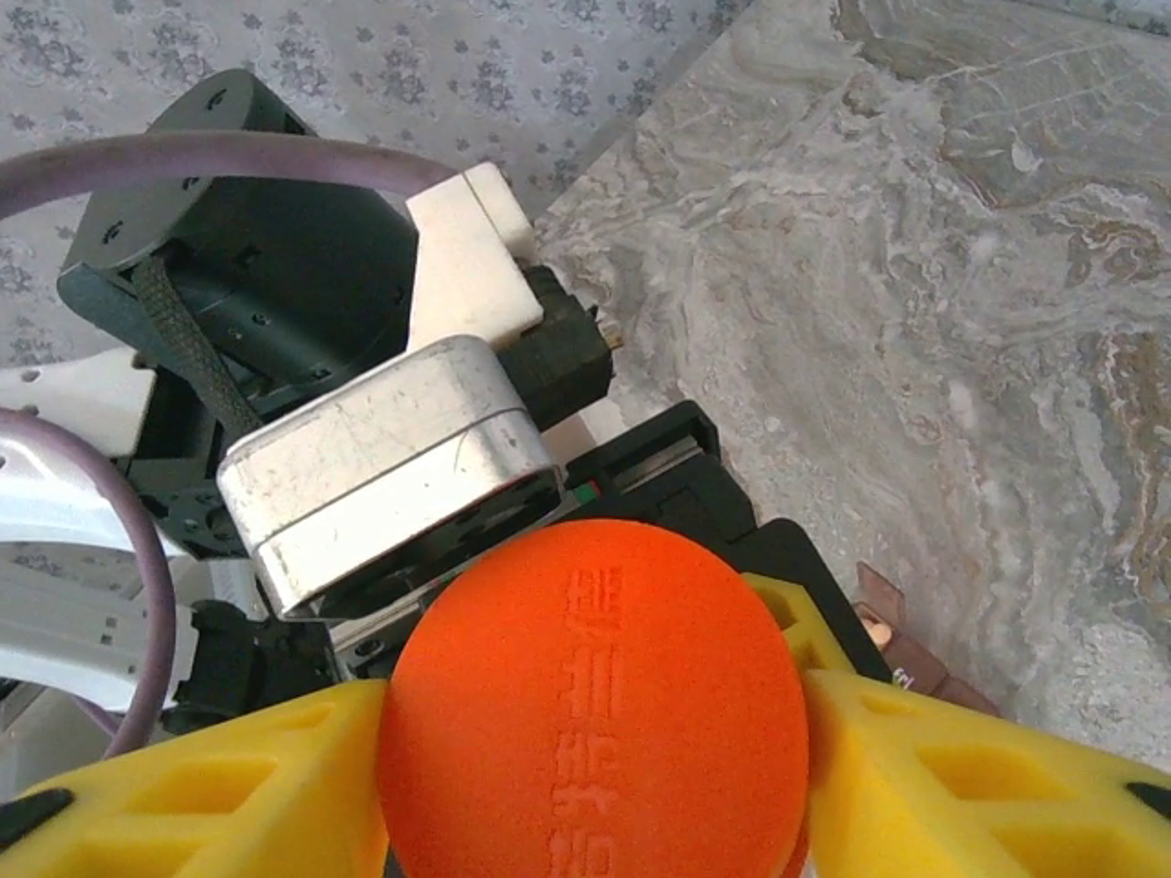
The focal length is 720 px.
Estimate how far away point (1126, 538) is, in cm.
34.8
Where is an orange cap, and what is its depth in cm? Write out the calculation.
Position in the image: (595, 712)
Opposite edges: (386, 699), (802, 699)
Span in pixels = 802 - 386 = 416 px
Actual span ~ 4.6 cm
Distance from the camera = focal length * actual span / span in pixels = 720 * 4.6 / 416 = 8.0 cm
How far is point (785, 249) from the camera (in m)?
0.532
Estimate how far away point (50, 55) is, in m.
0.516
